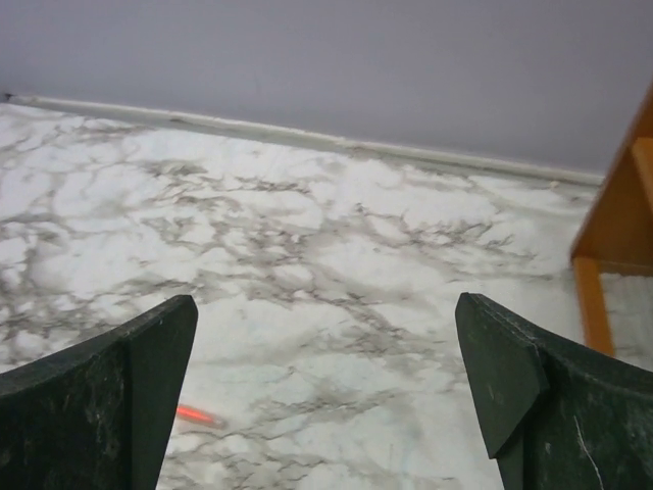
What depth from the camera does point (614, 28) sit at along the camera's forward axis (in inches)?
15.18

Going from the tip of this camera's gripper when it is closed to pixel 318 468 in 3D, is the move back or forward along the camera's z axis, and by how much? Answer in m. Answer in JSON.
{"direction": "forward", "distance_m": 0.189}

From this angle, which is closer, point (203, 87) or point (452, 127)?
point (452, 127)

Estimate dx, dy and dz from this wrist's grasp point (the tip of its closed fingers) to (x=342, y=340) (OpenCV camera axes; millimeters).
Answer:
(15, 68, 254)

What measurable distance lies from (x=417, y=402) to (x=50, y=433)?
323 mm

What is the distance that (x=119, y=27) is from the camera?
1.943ft

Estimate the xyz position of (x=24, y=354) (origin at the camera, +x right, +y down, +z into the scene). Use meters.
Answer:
(-0.290, 0.106, 0.435)

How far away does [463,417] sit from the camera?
34.8 cm

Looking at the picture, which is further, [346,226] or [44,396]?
[346,226]

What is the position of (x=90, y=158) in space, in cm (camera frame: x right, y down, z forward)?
(-32.4, -11.9, 62.1)

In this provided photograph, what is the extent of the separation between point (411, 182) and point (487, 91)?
12.9 centimetres

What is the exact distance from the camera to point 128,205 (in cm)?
55.2

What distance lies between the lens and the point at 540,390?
3.35 inches

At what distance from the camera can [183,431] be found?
36.9 cm

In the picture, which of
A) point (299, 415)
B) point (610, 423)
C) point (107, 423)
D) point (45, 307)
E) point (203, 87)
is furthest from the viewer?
point (203, 87)

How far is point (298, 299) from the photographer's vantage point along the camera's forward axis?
0.437 metres

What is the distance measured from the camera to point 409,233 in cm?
47.2

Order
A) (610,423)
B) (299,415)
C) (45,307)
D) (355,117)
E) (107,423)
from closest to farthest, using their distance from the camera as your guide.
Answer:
(610,423), (107,423), (299,415), (45,307), (355,117)

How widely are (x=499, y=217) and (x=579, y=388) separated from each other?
0.428 meters

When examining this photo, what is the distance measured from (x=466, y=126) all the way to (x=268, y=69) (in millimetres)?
256

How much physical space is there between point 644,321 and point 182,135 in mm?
589

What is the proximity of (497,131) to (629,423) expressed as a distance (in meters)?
0.508

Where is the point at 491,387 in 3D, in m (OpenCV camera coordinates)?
(0.044, 0.038, 0.115)

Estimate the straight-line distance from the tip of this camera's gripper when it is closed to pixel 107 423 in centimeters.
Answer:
7.4

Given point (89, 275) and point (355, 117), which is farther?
point (355, 117)

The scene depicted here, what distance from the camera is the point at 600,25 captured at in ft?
1.274

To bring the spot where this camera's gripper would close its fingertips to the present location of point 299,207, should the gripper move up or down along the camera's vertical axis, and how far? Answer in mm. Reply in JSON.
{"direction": "up", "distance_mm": 62}
